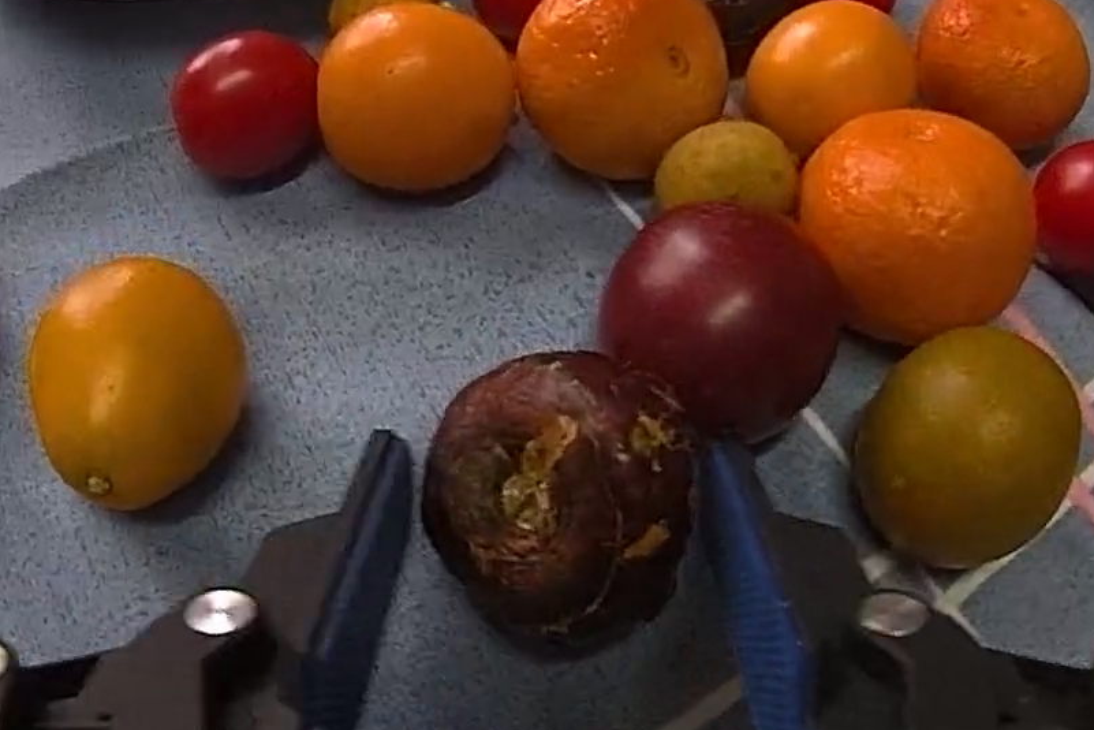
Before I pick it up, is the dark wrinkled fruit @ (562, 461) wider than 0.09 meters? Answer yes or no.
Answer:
No
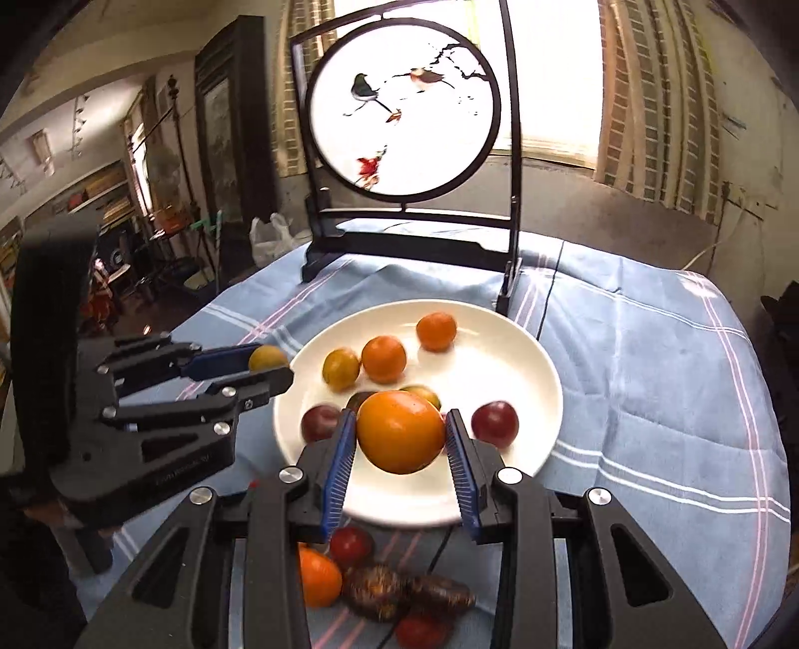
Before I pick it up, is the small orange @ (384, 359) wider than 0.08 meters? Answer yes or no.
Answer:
No
